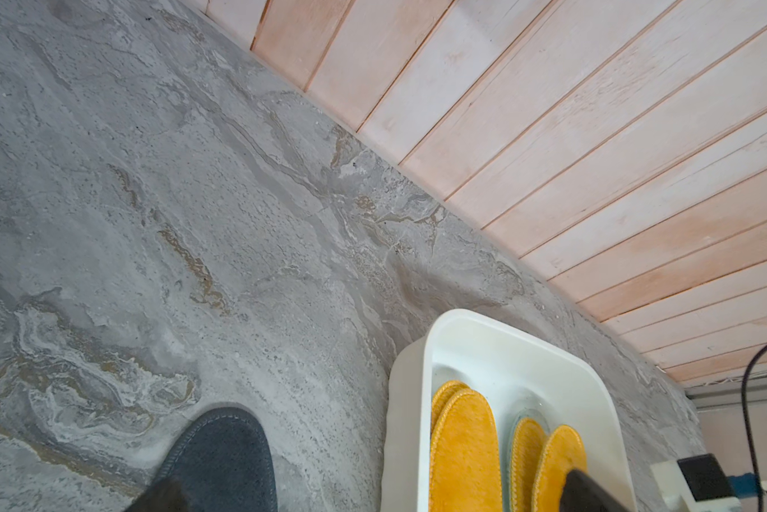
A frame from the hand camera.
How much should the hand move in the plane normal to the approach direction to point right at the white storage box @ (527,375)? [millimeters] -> Move the gripper 152 mm to the right and 162 mm down.
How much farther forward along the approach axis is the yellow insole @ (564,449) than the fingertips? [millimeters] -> Approximately 183 mm.
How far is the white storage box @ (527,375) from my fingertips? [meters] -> Estimated at 0.320 m.
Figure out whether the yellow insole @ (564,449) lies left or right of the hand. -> Confirmed: right.
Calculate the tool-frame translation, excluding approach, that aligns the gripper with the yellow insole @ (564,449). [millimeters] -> To center the yellow insole @ (564,449) on the tool axis, the gripper moves 178 mm to the right and 205 mm down.
